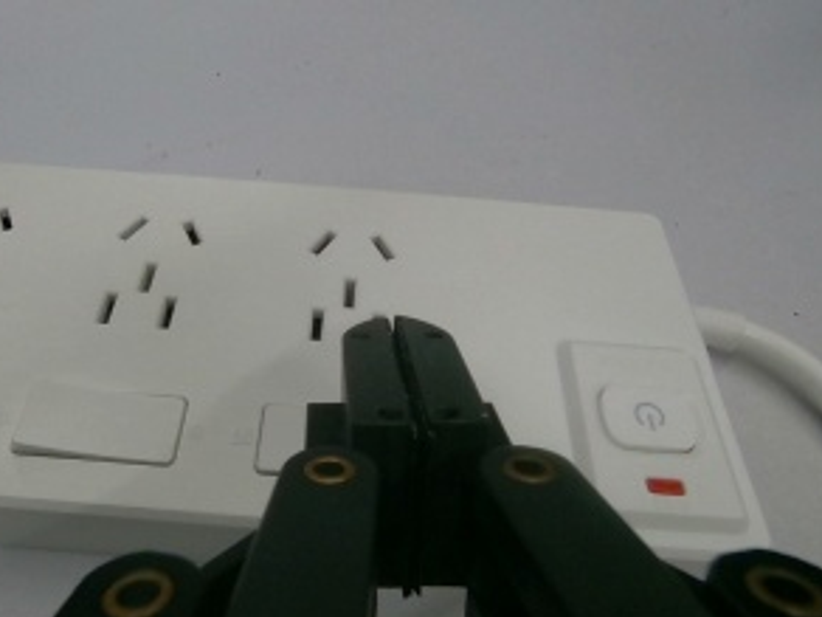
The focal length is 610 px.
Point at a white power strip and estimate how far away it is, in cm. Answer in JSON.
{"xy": [38, 350], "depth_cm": 12.1}
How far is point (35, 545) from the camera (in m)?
0.120
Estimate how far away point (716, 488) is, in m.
0.109
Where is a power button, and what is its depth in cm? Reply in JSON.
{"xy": [651, 418], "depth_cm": 11.6}
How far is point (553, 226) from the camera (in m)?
0.147
